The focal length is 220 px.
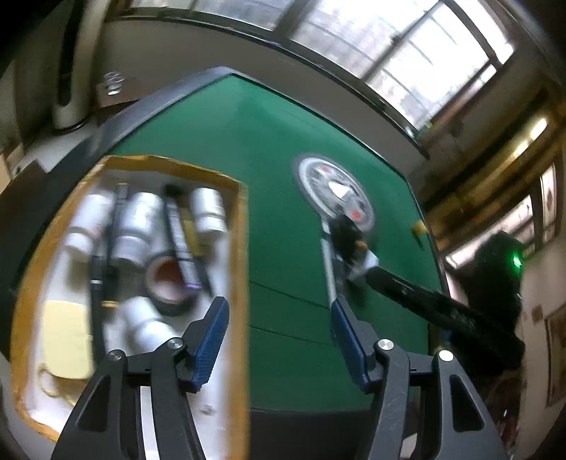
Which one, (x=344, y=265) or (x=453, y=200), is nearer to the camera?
(x=344, y=265)

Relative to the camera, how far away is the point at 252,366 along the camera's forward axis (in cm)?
19.1

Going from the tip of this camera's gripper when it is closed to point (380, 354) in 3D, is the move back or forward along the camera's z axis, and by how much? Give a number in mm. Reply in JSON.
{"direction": "back", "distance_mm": 60}

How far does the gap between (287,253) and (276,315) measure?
86 mm

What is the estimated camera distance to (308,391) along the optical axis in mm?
200

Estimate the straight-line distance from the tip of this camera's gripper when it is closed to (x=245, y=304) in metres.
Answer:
0.104

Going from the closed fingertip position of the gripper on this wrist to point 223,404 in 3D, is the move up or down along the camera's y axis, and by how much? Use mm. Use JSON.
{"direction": "down", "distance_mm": 104}

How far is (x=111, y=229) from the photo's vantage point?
168mm

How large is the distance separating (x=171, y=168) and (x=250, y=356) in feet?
0.730

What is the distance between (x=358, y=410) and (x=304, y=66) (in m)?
1.503

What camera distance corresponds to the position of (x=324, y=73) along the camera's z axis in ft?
3.298

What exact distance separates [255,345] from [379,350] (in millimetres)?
160

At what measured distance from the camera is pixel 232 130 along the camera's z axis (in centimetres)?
37.5

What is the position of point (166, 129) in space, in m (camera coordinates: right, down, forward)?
(-0.192, -0.194, 0.296)

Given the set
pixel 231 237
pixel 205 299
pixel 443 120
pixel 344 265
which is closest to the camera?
pixel 205 299

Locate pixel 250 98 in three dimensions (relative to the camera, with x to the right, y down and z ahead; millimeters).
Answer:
(-81, -403, 501)

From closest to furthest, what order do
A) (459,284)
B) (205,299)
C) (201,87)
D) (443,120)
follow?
(205,299) < (201,87) < (443,120) < (459,284)

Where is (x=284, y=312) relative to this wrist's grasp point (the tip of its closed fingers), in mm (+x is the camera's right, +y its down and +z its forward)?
(6, 43, 110)

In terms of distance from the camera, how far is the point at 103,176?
0.190 m

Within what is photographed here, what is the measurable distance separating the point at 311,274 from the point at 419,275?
0.341 m

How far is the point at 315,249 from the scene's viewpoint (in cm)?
31.4

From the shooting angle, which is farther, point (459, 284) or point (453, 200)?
point (459, 284)

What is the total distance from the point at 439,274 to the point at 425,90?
1450 mm

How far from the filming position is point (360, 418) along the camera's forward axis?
0.635 feet

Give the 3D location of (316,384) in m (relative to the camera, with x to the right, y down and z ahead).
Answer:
(0.043, 0.161, 0.209)

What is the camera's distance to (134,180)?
213mm

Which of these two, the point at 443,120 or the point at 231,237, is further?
the point at 443,120
